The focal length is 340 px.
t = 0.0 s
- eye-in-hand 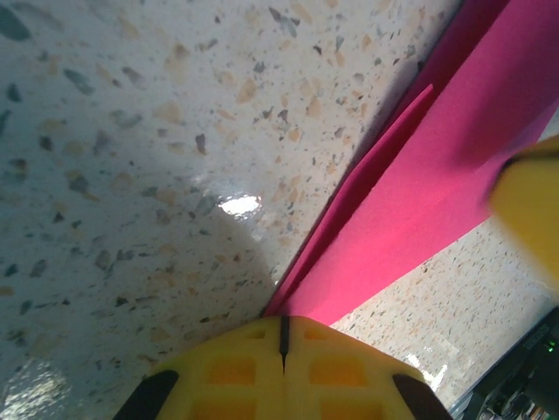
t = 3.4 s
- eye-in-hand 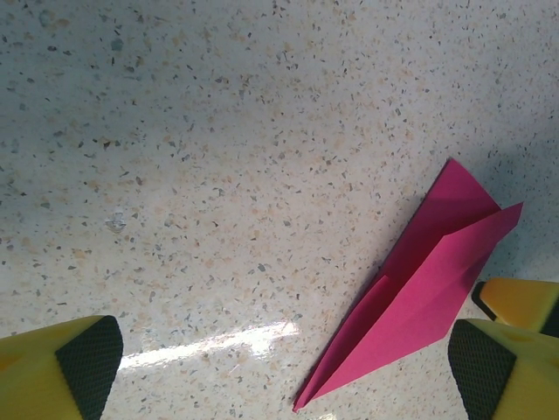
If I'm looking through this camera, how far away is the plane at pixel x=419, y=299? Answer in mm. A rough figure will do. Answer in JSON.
{"value_mm": 213}
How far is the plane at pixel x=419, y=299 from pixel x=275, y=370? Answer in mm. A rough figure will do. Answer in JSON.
{"value_mm": 99}
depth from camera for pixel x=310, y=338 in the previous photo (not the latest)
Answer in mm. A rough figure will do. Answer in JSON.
{"value_mm": 78}
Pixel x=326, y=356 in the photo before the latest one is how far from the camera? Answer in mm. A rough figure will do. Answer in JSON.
{"value_mm": 70}
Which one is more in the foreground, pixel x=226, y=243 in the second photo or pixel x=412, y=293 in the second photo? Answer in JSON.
{"value": "pixel x=226, y=243 in the second photo"}
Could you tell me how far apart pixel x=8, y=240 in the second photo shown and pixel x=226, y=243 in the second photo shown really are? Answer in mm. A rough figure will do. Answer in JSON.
{"value_mm": 86}
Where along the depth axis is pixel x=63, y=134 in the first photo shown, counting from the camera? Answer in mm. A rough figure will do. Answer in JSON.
{"value_mm": 48}
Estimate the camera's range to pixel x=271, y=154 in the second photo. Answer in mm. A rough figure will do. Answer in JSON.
{"value_mm": 171}
